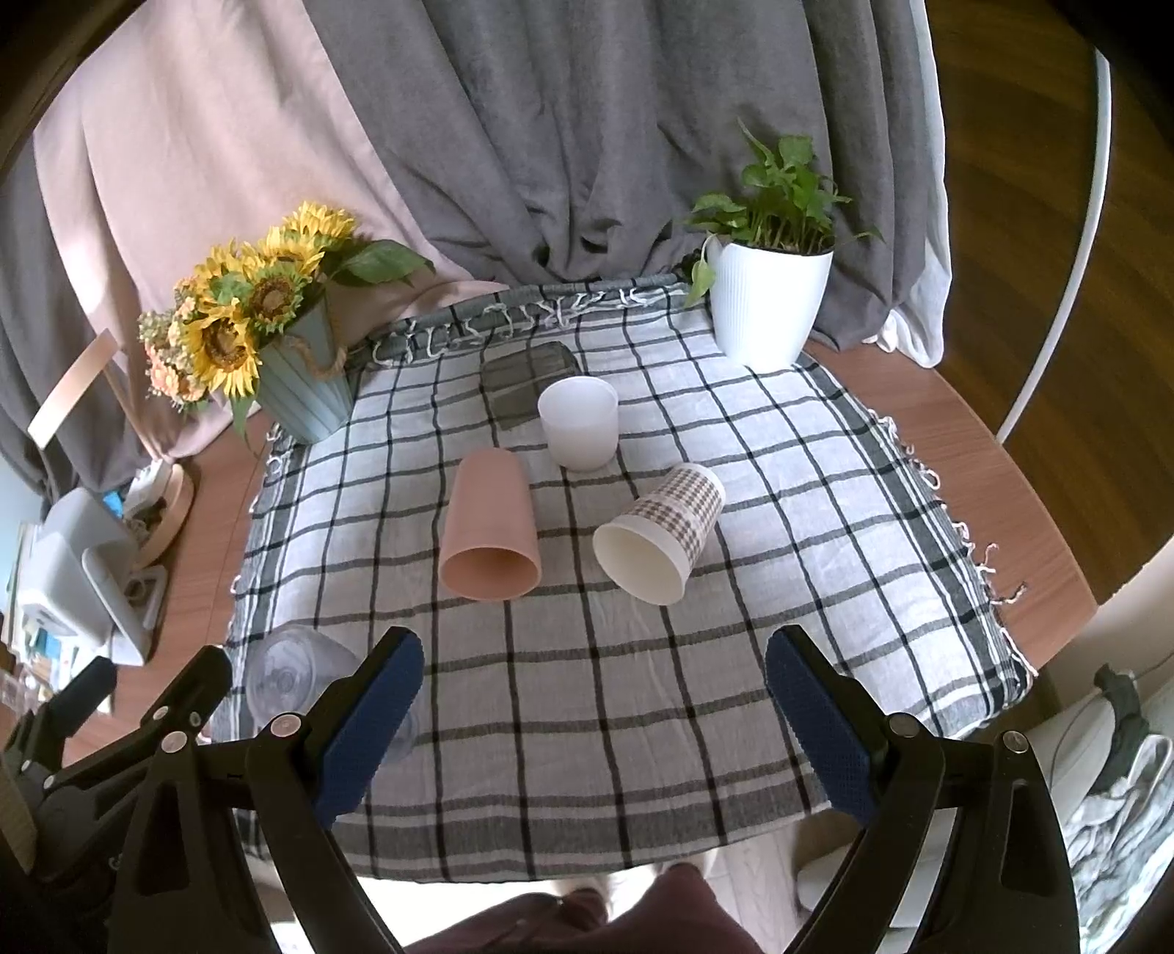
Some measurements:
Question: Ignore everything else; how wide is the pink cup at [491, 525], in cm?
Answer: Maybe 6.5 cm.

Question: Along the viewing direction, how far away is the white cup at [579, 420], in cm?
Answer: I'd say 36.4 cm.

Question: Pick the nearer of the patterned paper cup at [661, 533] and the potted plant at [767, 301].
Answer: The patterned paper cup is the nearer one.

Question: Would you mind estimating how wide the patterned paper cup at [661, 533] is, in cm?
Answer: About 6.0 cm.

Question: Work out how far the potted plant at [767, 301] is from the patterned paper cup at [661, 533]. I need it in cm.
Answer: Straight line: 28.8 cm.

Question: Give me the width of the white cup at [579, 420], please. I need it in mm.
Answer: I'd say 64 mm.

